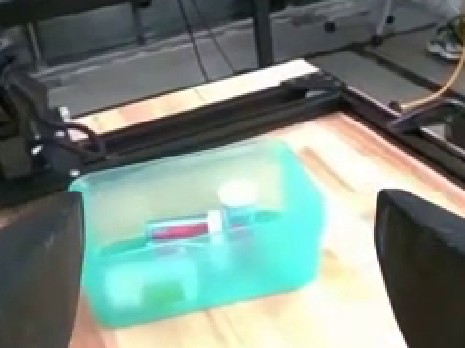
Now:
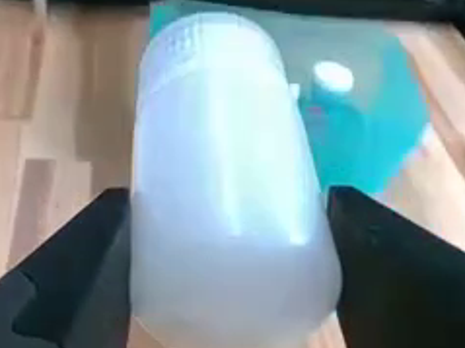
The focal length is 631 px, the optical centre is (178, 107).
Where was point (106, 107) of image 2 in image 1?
hidden
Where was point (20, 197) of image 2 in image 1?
out of view
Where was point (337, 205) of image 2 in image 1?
on the gripper
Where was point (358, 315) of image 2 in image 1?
on the gripper
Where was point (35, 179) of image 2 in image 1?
out of view
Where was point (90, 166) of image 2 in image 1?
out of view
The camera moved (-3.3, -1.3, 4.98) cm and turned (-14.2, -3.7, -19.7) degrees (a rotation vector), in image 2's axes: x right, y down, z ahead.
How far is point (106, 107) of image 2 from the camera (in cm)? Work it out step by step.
Same point in image 1: hidden, so can't triangulate
Estimated depth ≈ 45.9 cm
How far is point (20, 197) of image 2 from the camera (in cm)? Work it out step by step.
Same point in image 1: out of view, so can't triangulate
Estimated depth ≈ 38.0 cm
